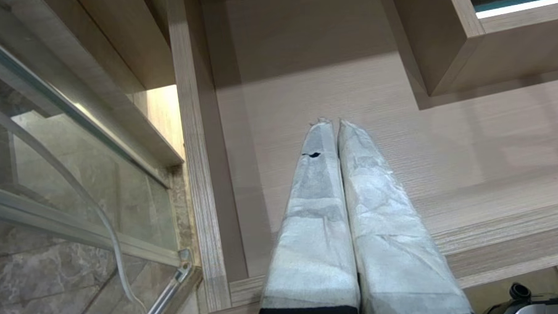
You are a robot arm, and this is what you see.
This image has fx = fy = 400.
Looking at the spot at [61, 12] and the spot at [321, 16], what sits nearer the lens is the spot at [61, 12].
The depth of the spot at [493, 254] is 10.2 inches.
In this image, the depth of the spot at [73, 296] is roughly 24.8 inches.
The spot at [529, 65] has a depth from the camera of 17.4 inches.
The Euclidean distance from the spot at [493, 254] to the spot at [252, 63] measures 13.4 inches.
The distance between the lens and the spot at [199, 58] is 15.7 inches.
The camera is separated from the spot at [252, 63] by 19.3 inches.
